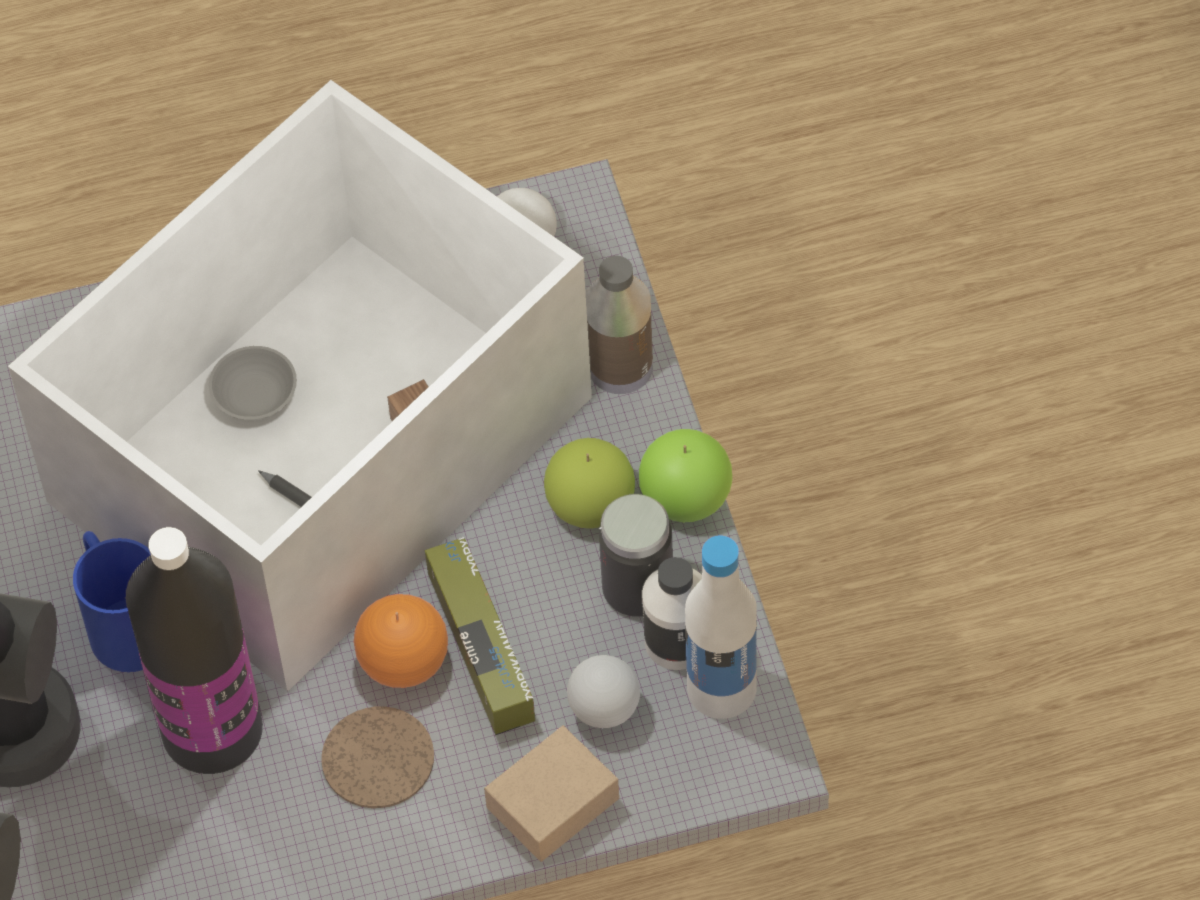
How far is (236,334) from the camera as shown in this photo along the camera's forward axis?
142.56 inches

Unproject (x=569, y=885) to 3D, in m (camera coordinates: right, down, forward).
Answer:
(-0.031, 0.448, 4.058)

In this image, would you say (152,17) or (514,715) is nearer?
(514,715)

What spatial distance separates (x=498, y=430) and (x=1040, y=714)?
923mm

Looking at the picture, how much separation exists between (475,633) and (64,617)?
0.37m

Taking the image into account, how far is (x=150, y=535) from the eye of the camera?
3403 mm

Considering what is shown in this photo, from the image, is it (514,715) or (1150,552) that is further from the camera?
(1150,552)

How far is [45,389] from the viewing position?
3.35 m

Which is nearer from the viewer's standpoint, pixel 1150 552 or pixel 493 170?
pixel 1150 552

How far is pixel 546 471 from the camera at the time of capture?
3.49m

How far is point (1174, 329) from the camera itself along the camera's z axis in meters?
4.40

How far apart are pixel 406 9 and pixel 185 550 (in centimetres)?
164.5

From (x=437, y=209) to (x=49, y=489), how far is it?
1.397 feet

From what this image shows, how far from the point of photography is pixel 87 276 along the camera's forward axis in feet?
14.72

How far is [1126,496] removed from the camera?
428.7 centimetres

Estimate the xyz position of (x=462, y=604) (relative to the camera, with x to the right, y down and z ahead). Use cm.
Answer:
(-11.9, 13.4, 342.6)

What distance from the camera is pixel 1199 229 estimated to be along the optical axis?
447.4cm
